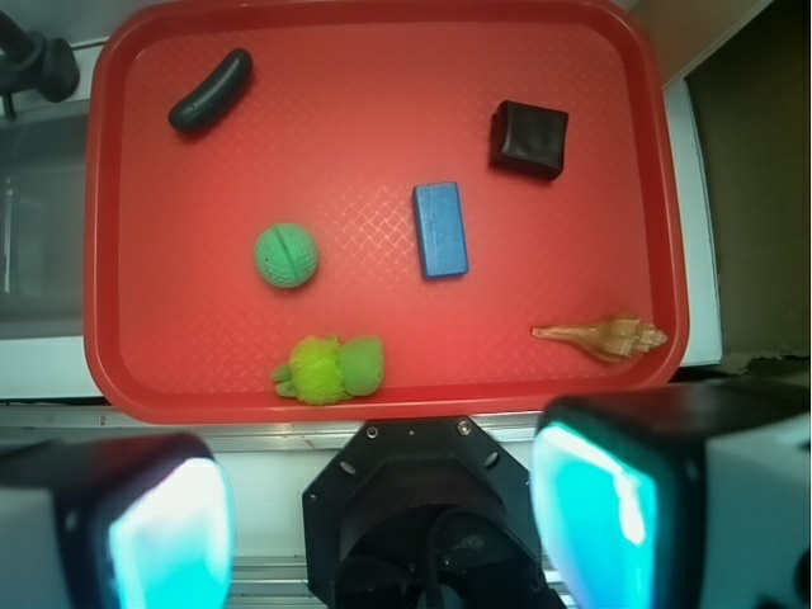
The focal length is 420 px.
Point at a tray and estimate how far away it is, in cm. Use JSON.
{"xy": [379, 75], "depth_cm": 29.8}
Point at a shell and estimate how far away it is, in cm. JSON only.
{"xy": [608, 339], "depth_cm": 27.1}
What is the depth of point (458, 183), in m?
0.295
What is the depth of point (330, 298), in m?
0.287
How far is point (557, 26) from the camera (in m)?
0.303
